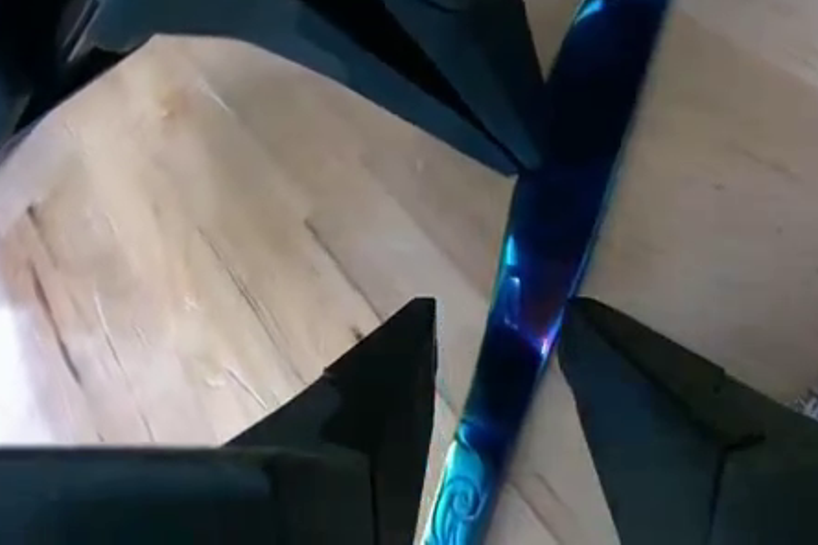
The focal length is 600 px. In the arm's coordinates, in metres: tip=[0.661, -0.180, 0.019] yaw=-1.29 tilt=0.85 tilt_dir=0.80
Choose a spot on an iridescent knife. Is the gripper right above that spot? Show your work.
Iridescent knife: at (610, 41)
Where the gripper would land: (504, 324)
Gap right in the picture ≈ 0.027 m
Gap up in the picture ≈ 0.046 m
Picture right, in the arm's axes = (cos(yaw), sin(yaw)) = (cos(-1.29), sin(-1.29)) = (0.277, -0.961)
Picture up, in the arm's axes = (-sin(yaw), cos(yaw)) = (0.961, 0.277)
Move = gap right · picture right + gap up · picture up = 0.027 · (0.277, -0.961) + 0.046 · (0.961, 0.277) = (0.052, -0.013) m
Target = tip + move = (0.661, -0.180) + (0.052, -0.013) = (0.713, -0.193) m
Length of the move = √(0.052² + (-0.013)²) = 0.054 m
Lined up (within 0.02 m)? 0.054 ≥ 0.02, so no
